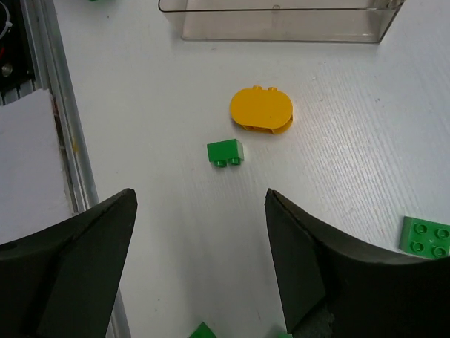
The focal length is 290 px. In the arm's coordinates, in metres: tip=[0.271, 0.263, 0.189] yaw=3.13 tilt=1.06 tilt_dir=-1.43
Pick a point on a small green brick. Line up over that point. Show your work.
Small green brick: pixel (424, 238)
Spot straight below the gripper: (250, 202)
Error right in the image ~ 0.154 m
Error up in the image ~ -0.031 m
Image right, in the arm's axes = (cos(yaw), sin(yaw)) = (cos(3.13), sin(3.13)) = (-1.000, 0.012)
Image up, in the arm's axes = (-sin(yaw), cos(yaw)) = (-0.012, -1.000)
Move = error right * image right + error up * image up = 0.154 * (-1.000, 0.012) + (-0.031) * (-0.012, -1.000) = (-0.154, 0.033) m
New position = tip + move = (0.271, 0.263) + (-0.154, 0.033) = (0.117, 0.296) m
Distance to move = sqrt((-0.154)**2 + 0.033**2) = 0.157 m
Lined up to begin with (within 0.02 m)? 0.157 >= 0.02, so no
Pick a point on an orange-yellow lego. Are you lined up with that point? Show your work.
Orange-yellow lego: pixel (262, 111)
Spot straight below the gripper: (250, 202)
Error right in the image ~ 0.019 m
Error up in the image ~ 0.089 m
Image right, in the arm's axes = (cos(yaw), sin(yaw)) = (cos(3.13), sin(3.13)) = (-1.000, 0.012)
Image up, in the arm's axes = (-sin(yaw), cos(yaw)) = (-0.012, -1.000)
Move = error right * image right + error up * image up = 0.019 * (-1.000, 0.012) + 0.089 * (-0.012, -1.000) = (-0.020, -0.089) m
New position = tip + move = (0.271, 0.263) + (-0.020, -0.089) = (0.251, 0.174) m
Distance to move = sqrt((-0.020)**2 + (-0.089)**2) = 0.091 m
Lined up (within 0.02 m)? 0.091 >= 0.02, so no
